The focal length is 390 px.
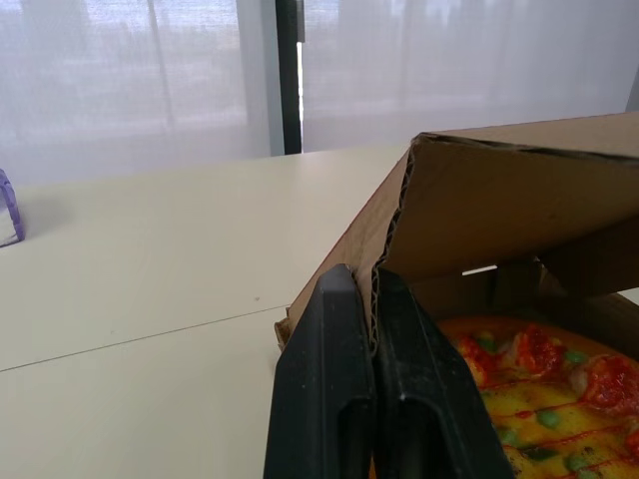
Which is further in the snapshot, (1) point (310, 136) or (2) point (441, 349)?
(1) point (310, 136)

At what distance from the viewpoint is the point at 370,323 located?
69 mm

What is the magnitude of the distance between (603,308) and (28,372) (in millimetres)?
345

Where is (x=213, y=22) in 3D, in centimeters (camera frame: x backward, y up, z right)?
(-67.1, 37.6, -18.3)

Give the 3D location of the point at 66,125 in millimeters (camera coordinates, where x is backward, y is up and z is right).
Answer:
(-654, 195, -423)

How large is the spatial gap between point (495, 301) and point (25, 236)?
1.471 ft

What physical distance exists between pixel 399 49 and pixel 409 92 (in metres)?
0.085

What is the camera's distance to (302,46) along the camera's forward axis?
73.9 cm

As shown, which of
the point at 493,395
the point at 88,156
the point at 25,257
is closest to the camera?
the point at 493,395

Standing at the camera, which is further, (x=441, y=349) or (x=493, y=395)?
(x=493, y=395)

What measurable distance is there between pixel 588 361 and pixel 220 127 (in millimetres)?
687

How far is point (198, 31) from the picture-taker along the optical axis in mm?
669

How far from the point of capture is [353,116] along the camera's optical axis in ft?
2.651

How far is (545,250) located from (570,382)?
0.079 metres

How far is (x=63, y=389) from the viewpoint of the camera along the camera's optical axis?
22.2cm

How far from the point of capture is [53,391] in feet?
0.722

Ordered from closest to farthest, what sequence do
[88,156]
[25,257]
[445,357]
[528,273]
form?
[445,357] → [528,273] → [25,257] → [88,156]

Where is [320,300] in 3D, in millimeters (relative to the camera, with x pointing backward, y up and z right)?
(-74, -11, 0)

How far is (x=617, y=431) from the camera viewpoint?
182 mm

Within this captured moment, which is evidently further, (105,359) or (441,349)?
(105,359)

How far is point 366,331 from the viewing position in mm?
69

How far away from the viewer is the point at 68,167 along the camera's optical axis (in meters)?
0.680

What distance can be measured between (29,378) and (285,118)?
2.071 ft
